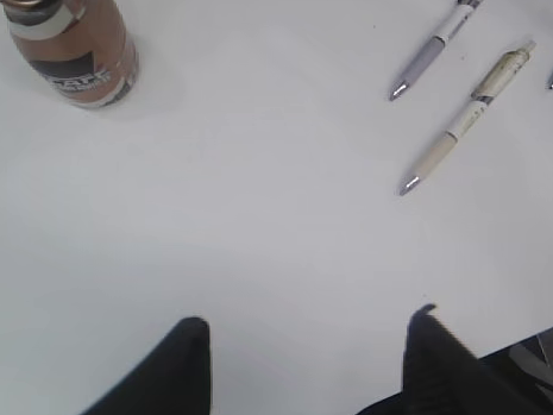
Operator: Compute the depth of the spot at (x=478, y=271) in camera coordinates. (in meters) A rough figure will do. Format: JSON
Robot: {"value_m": 0.41}
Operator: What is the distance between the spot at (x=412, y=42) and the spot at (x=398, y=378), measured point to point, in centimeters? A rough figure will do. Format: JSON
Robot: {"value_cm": 24}
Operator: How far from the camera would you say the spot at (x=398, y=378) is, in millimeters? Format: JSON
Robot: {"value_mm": 397}
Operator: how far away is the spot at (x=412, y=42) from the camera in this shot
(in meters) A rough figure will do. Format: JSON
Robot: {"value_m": 0.42}
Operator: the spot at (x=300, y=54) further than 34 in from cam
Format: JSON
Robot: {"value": false}
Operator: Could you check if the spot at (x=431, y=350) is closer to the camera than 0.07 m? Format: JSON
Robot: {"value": false}
